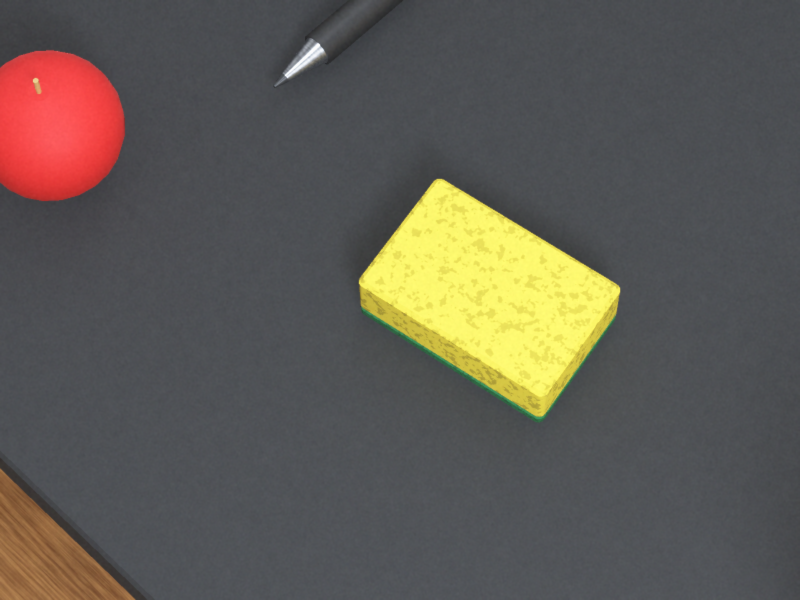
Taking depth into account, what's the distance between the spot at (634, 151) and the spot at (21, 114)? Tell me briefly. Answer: About 11.5 inches, straight-line.
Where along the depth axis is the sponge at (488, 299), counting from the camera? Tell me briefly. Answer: Looks like 43.3 inches.
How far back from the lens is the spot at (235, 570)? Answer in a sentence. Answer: It's roughly 42.7 inches from the lens.
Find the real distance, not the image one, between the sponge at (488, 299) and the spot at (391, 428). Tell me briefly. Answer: ~2.9 inches
